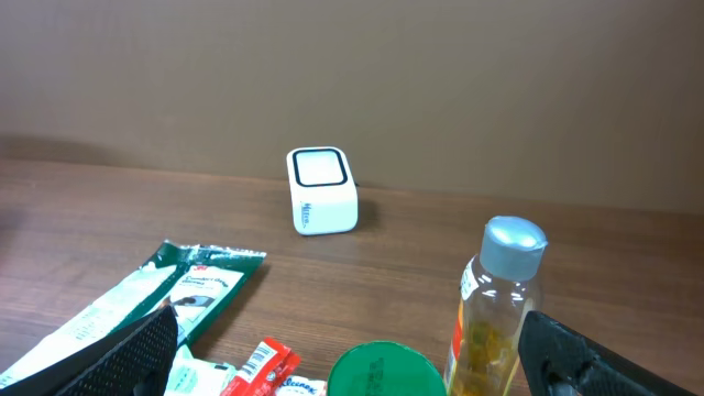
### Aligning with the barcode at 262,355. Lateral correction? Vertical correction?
6.4cm left; 14.2cm down

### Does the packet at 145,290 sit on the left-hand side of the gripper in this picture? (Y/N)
Y

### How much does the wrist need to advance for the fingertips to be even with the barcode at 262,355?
11.6cm

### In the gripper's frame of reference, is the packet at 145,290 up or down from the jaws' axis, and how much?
16.5cm down

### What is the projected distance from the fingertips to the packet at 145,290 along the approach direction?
21.5cm

